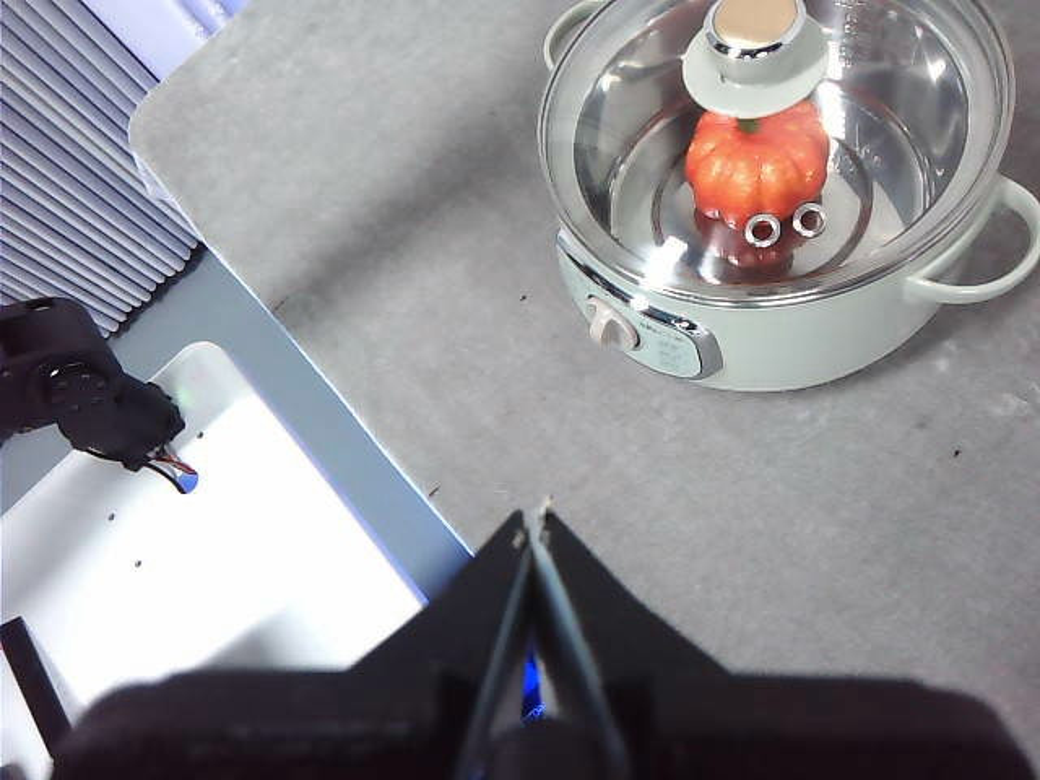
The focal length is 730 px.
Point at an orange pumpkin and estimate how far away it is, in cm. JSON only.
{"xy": [749, 166], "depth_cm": 41.5}
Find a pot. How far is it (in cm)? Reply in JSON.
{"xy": [915, 96], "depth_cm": 42.7}
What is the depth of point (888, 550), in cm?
42.5
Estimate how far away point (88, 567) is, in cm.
56.4
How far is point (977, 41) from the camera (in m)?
0.38
